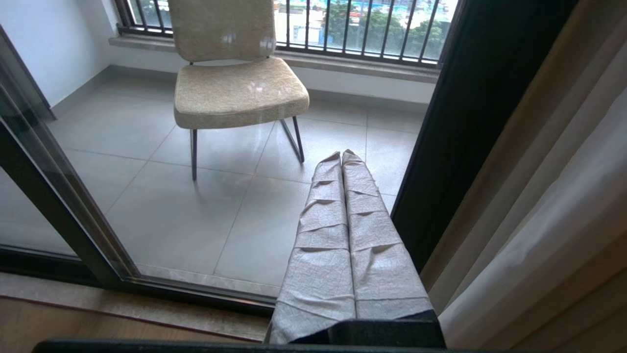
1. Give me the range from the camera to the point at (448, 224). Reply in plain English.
The camera is separated from the point at (448, 224) by 69.6 centimetres.
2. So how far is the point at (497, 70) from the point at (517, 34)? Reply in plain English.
The actual distance between the point at (497, 70) and the point at (517, 34) is close to 5.4 centimetres.
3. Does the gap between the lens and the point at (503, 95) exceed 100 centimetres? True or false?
false
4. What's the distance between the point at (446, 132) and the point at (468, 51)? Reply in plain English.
In the real scene, the point at (446, 132) and the point at (468, 51) are separated by 14.1 centimetres, point to point.
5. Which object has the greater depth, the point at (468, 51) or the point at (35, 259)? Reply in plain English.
Out of the point at (468, 51) and the point at (35, 259), the one further from the camera is the point at (35, 259).
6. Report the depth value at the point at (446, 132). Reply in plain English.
The point at (446, 132) sits 55.9 centimetres from the camera.
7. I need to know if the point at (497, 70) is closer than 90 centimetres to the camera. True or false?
true
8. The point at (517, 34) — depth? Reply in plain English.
Looking through the camera, the point at (517, 34) is about 43.8 centimetres away.
